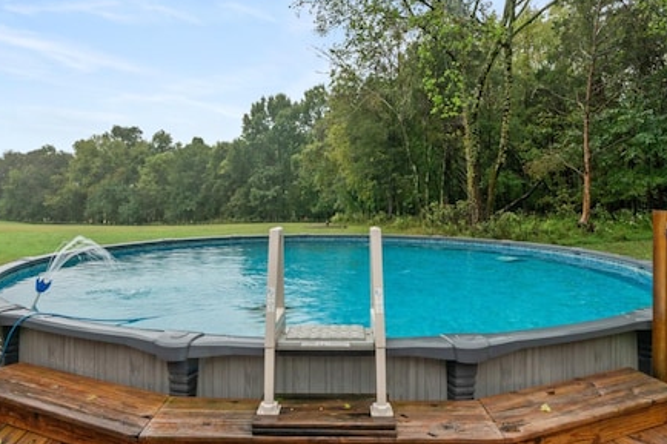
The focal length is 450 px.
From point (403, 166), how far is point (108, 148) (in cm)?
2877

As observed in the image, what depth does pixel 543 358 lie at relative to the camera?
7.95 ft

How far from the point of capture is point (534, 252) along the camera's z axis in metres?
7.61

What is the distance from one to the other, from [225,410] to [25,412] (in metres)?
0.98

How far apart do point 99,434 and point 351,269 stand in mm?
5495

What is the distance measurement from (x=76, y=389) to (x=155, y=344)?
1.64 feet

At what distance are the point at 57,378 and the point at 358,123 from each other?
531 inches

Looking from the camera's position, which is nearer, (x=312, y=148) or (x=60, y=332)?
(x=60, y=332)

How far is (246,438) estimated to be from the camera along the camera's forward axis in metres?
1.87

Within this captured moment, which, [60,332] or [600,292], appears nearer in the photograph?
[60,332]

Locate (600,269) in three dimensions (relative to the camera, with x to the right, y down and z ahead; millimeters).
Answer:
(3518, 619, 6063)

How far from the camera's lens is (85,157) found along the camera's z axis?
35.4 metres

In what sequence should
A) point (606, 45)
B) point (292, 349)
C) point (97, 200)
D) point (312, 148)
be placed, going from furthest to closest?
1. point (97, 200)
2. point (312, 148)
3. point (606, 45)
4. point (292, 349)

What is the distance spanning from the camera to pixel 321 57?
1289 centimetres

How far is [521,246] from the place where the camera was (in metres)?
7.83

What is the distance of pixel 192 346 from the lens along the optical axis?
86.6 inches

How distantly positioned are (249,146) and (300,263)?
21982mm

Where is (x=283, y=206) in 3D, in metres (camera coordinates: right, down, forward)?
(-3.02, -0.96, 27.07)

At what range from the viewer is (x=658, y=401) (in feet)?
7.35

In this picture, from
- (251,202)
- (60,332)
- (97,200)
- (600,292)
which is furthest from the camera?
(97,200)

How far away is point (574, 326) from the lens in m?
2.52

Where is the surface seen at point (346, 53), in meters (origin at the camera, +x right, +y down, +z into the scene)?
(0.35, -4.68, 12.30)

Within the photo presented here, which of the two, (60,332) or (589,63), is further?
(589,63)
